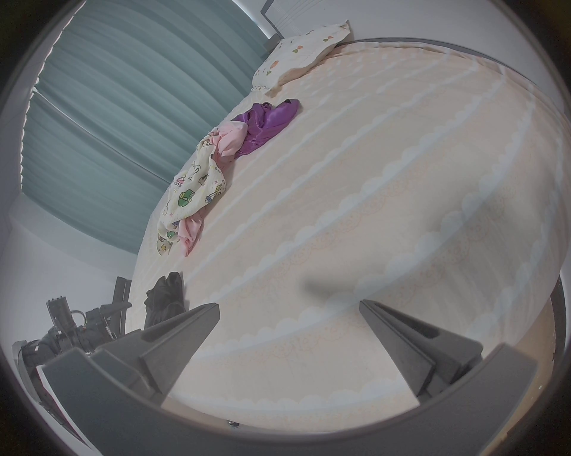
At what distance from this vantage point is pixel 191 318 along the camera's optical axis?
6.5 centimetres

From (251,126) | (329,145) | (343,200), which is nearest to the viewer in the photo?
(343,200)

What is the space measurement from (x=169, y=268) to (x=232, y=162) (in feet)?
1.161

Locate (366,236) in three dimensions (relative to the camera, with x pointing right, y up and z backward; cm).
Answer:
(7.2, -0.7, -12.7)

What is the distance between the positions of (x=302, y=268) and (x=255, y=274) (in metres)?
0.065

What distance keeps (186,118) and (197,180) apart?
53.27 inches

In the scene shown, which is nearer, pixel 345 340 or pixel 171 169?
pixel 345 340

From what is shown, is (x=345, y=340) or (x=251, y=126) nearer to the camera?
(x=345, y=340)

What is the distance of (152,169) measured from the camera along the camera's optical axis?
1252 millimetres

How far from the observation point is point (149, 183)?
1338mm

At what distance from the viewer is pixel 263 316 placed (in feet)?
0.502

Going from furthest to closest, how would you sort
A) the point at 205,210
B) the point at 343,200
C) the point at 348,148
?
the point at 205,210 → the point at 348,148 → the point at 343,200

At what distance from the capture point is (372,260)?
4.57 inches

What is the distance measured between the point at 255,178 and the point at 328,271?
0.213 m

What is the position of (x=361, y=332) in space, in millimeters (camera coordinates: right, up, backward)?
(59, -81, -98)

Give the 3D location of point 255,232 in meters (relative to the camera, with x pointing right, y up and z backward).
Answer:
(-0.041, -0.006, -0.214)

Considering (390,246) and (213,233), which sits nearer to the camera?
(390,246)

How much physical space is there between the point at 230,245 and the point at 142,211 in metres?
2.170

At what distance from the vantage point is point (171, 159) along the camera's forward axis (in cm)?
128.3

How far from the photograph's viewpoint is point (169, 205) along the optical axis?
305mm

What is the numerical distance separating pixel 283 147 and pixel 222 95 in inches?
55.19

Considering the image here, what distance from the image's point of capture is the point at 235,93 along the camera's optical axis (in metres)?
1.067

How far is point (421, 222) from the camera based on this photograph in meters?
0.102
